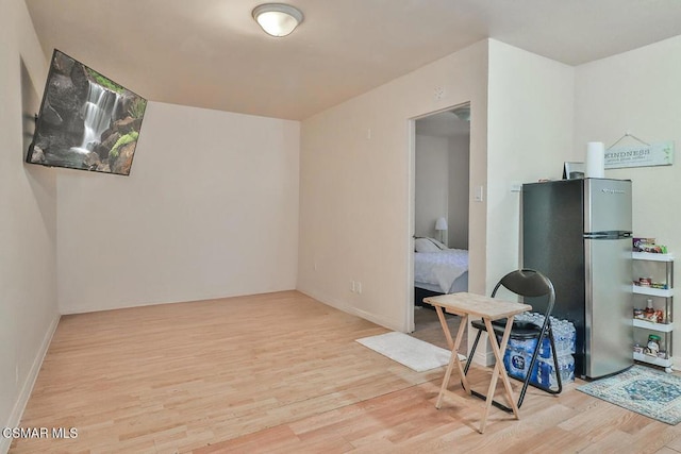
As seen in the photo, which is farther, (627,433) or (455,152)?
(455,152)

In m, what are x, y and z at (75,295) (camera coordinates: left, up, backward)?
(3.11, -0.80, -4.58)

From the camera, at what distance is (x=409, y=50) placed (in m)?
3.30

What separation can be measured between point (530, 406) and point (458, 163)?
17.8 ft

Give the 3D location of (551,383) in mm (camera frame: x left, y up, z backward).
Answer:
(-1444, -1069, -2670)

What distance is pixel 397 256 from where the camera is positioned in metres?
4.01

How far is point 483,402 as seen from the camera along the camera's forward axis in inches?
96.8

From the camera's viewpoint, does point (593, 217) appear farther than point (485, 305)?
Yes

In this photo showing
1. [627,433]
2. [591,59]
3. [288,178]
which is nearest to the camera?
[627,433]

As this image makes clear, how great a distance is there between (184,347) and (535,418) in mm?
2802

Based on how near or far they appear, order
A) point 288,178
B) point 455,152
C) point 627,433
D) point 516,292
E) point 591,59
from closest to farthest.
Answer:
point 627,433 < point 516,292 < point 591,59 < point 288,178 < point 455,152

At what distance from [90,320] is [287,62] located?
136 inches

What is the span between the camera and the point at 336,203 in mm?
5082

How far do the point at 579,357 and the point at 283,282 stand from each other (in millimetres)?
4076

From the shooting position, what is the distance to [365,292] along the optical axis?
4504mm

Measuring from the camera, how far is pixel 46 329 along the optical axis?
343 centimetres

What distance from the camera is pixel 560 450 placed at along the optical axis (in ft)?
6.47

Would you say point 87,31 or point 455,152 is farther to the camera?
point 455,152

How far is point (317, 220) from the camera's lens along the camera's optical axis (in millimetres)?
5535

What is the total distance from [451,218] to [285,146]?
11.1ft

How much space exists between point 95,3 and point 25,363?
2403 mm

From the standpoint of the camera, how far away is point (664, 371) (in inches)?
117

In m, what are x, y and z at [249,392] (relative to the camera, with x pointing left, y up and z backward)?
(0.61, -1.11, -2.60)
